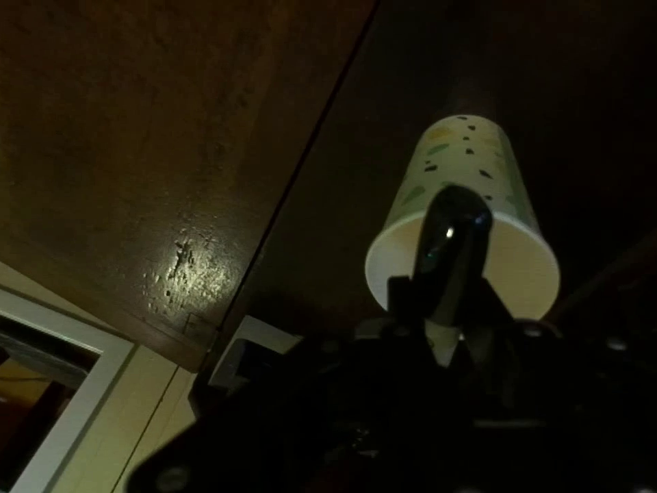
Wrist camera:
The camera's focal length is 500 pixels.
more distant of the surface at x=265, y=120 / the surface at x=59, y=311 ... The surface at x=59, y=311.
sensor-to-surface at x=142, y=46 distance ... 33 cm.
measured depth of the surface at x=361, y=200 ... 36 cm.
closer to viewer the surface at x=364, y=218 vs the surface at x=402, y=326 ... The surface at x=402, y=326.
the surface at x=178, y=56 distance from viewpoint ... 33 cm.
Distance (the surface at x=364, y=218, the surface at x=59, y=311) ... 81 cm.
